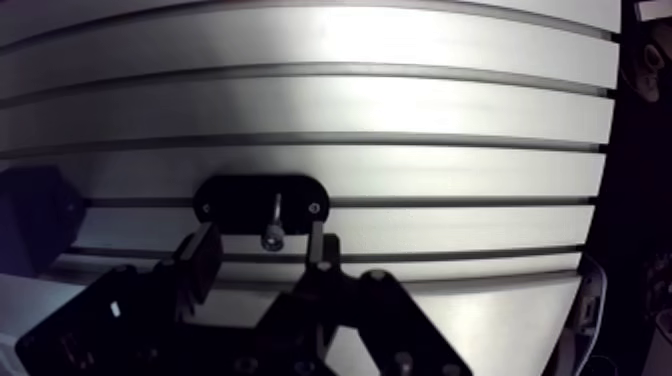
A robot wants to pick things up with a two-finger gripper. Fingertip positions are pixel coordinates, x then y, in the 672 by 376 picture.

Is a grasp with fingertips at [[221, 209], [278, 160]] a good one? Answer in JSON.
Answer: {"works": false, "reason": "misses"}

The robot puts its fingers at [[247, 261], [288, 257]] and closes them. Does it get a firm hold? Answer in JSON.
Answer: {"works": false, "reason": "misses"}

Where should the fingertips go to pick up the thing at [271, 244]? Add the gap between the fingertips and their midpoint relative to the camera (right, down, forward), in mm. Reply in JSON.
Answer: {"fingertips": [[252, 217], [301, 216]], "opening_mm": 35, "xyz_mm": [-39, 13, 269]}

